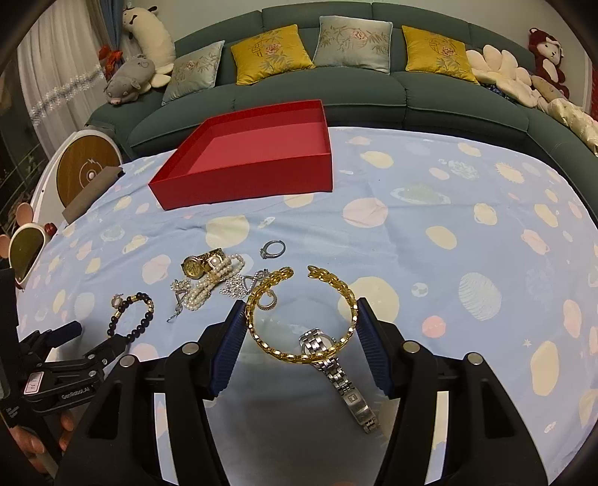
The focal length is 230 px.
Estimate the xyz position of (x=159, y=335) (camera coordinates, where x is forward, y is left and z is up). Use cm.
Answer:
(16.6, 12.5, -8.4)

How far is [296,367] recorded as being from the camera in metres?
0.143

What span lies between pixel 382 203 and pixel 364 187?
0.108ft

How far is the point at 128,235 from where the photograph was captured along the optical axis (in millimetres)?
270

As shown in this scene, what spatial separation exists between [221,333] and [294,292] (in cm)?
10.2

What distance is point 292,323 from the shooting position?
165 mm

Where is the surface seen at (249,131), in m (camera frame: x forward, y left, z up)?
(0.422, 0.102, 0.226)

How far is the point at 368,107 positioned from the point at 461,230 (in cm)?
74.4

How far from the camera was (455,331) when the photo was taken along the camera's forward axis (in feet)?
0.445

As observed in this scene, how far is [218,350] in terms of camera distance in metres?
0.074

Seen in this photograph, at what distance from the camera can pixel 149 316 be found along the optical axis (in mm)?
180

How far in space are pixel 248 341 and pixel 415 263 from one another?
0.499 ft

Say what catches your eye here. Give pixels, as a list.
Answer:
- open gold bangle [299,317]

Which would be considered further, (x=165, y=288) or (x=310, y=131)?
(x=310, y=131)

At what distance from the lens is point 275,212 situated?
0.249m

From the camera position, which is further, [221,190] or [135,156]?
[135,156]

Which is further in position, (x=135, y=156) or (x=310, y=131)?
(x=135, y=156)

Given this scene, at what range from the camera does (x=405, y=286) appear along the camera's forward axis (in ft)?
0.557
